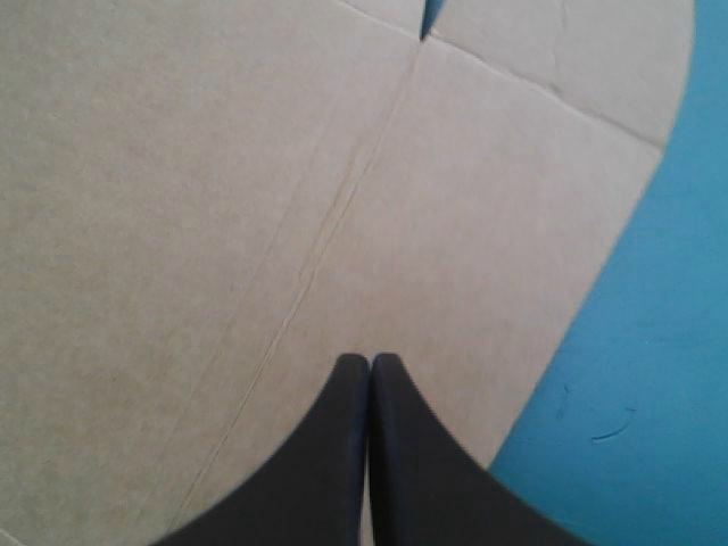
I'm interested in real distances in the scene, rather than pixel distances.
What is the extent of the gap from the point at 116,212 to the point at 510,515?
235mm

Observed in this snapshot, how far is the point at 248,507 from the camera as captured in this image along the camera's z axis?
0.216 feet

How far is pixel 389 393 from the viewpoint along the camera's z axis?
0.10 m

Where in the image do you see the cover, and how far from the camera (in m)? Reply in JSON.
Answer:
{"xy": [501, 250], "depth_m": 0.235}

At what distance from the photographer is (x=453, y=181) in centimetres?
24.0

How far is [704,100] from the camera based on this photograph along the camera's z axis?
0.23m

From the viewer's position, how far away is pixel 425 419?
91 mm

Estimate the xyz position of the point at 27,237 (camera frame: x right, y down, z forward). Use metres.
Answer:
(-0.153, -0.004, 0.259)

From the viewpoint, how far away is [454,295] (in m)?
0.24

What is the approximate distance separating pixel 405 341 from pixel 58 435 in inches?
6.31

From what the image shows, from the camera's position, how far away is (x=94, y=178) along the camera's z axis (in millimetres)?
258

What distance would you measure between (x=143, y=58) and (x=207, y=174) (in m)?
0.06

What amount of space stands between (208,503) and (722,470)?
209 millimetres

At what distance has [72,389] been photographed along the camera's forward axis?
253mm

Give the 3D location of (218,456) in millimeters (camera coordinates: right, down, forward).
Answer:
(-62, 91, 245)
